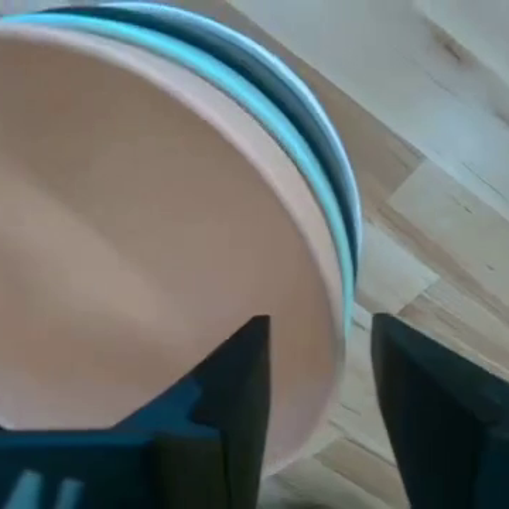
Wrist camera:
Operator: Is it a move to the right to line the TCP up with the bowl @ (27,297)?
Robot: no
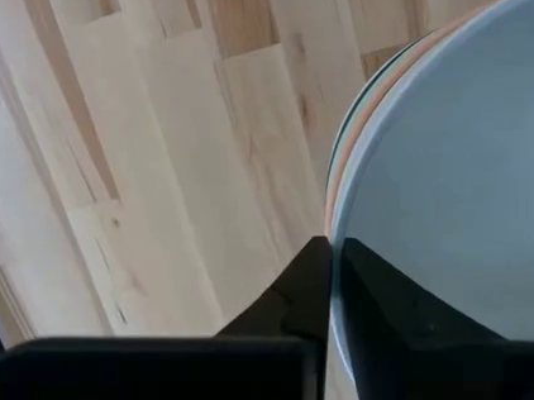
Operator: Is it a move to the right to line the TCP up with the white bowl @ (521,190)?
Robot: yes
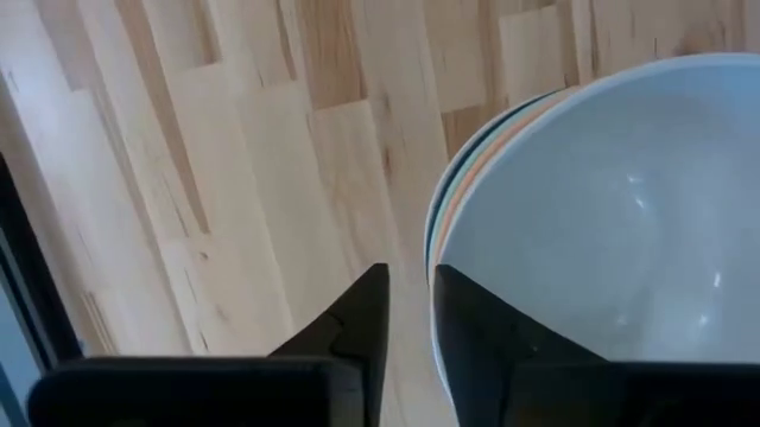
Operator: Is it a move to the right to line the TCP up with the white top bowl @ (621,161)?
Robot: yes
